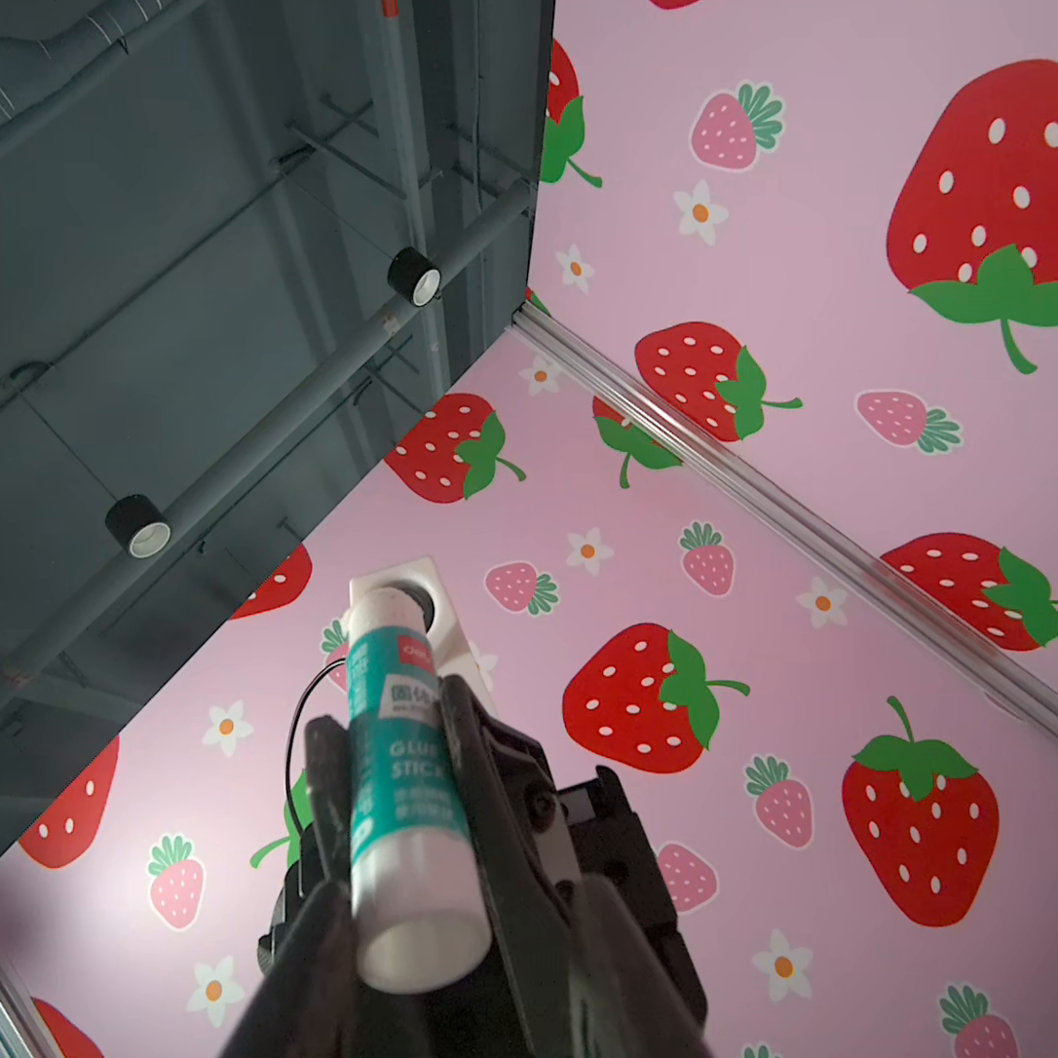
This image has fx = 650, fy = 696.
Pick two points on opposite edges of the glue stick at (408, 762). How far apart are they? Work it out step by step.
Real size: about 7.8 cm
Opposite edges: (394, 588), (427, 990)
Size in pixels = sqrt((427 - 394)^2 + (990 - 588)^2) = 403 px
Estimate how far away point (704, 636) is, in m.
0.811
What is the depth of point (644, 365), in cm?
87.8
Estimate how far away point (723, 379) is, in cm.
78.5
